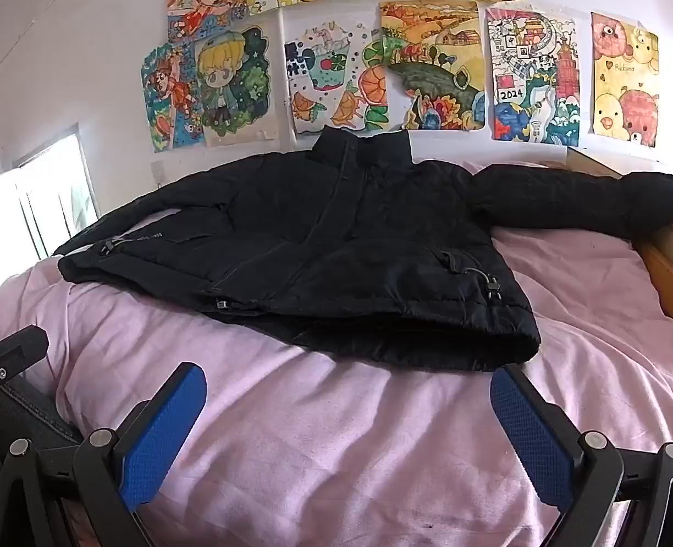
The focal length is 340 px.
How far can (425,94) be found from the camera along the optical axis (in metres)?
0.760

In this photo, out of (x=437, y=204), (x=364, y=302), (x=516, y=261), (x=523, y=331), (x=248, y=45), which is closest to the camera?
(x=523, y=331)

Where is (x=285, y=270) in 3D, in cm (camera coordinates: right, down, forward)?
(-4.9, -0.3, 32.8)

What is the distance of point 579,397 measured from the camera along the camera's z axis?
18.1cm

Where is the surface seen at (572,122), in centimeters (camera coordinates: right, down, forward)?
(62.4, -40.1, 67.9)

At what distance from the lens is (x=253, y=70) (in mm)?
818

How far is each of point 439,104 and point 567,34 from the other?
0.430 metres

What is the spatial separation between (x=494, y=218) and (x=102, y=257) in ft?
1.804

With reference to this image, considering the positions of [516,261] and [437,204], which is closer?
[516,261]

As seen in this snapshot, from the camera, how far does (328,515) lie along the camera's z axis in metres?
0.150

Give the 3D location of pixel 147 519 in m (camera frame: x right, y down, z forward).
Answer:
(-0.133, 0.171, 0.162)

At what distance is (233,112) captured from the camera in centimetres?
89.6

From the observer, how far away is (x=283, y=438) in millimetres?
187

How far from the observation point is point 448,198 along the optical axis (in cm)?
58.2

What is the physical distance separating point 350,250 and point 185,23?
3.187 ft

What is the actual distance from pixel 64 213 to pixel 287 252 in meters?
1.703

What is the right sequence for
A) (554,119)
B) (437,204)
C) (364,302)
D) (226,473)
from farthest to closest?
(554,119) > (437,204) > (364,302) > (226,473)

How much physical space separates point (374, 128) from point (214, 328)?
74.2 cm

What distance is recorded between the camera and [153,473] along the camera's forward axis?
0.071 meters

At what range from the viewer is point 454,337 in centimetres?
22.9

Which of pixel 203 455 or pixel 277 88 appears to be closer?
pixel 203 455

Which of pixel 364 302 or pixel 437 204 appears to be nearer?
pixel 364 302

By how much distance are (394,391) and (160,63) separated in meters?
1.170
